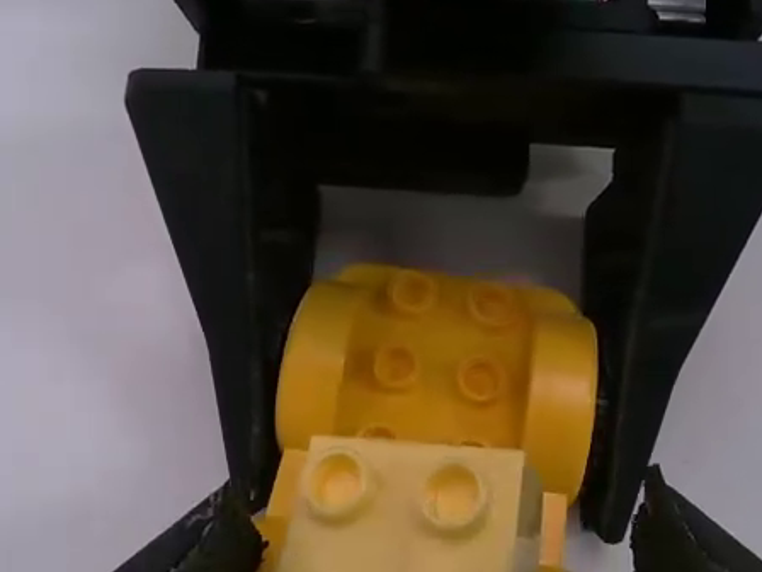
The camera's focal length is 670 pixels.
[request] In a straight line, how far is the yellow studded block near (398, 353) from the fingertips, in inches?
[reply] 1.2 in
